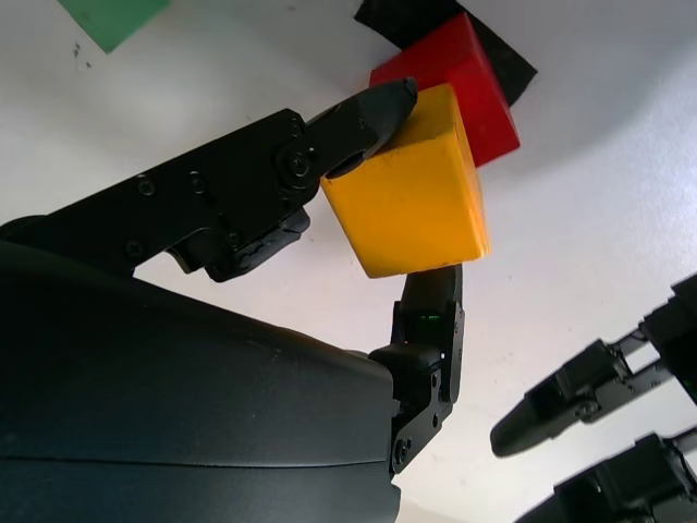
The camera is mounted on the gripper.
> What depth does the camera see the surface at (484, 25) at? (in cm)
Roughly 18.5cm.
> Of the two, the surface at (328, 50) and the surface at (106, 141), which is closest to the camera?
The surface at (328, 50).
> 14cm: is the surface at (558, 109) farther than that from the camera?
Yes.
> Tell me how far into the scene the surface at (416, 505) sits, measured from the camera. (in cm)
Roughly 69.0cm.
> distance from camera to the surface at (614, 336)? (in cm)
Roughly 33.6cm.
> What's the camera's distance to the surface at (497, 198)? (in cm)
Roughly 25.1cm.
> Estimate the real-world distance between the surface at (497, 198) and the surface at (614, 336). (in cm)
Roughly 17.7cm.
